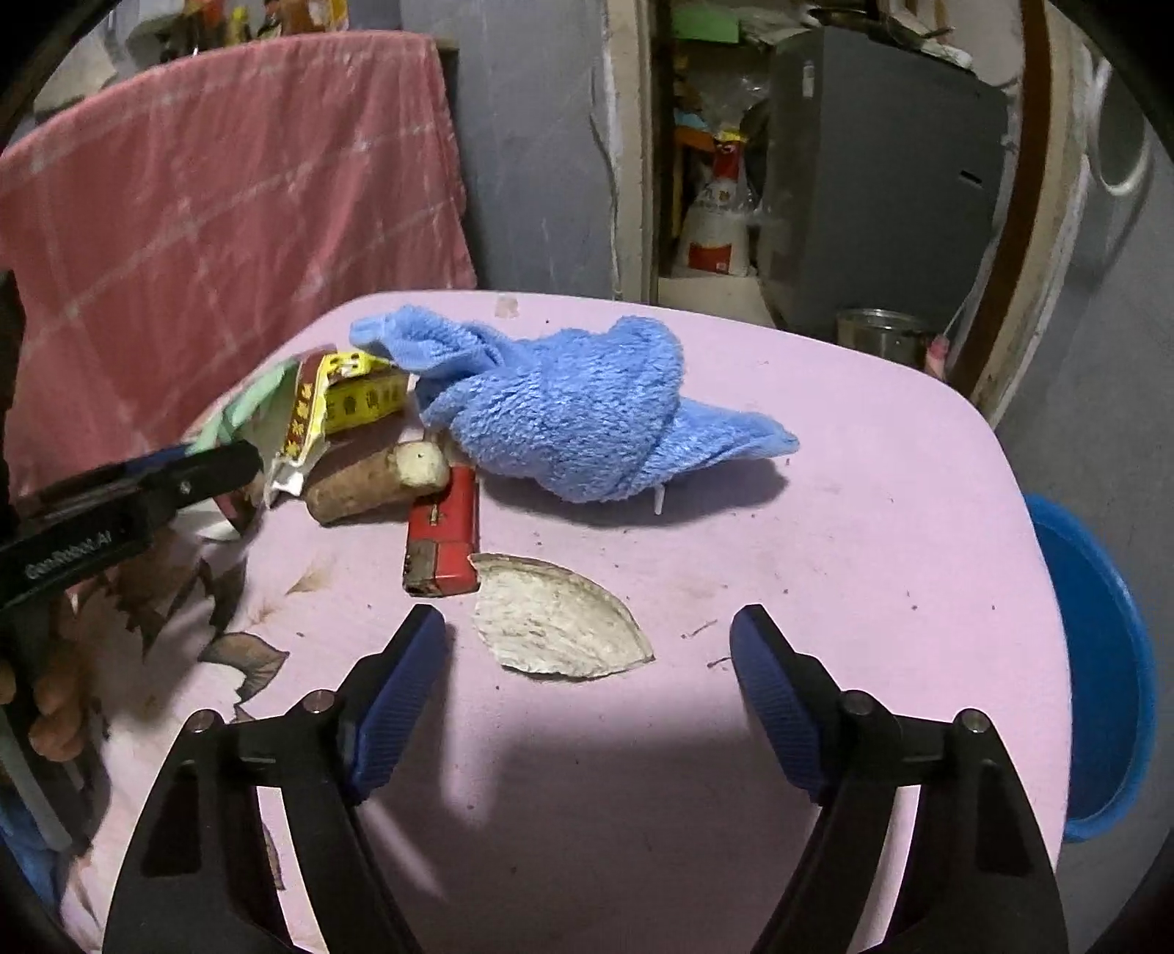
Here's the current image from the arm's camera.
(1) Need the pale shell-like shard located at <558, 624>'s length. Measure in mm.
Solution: 49
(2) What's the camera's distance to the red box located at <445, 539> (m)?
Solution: 0.13
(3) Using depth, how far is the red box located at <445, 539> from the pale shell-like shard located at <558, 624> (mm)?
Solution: 44
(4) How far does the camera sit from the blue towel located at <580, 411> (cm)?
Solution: 12
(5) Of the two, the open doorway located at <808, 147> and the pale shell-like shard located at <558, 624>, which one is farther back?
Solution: open doorway
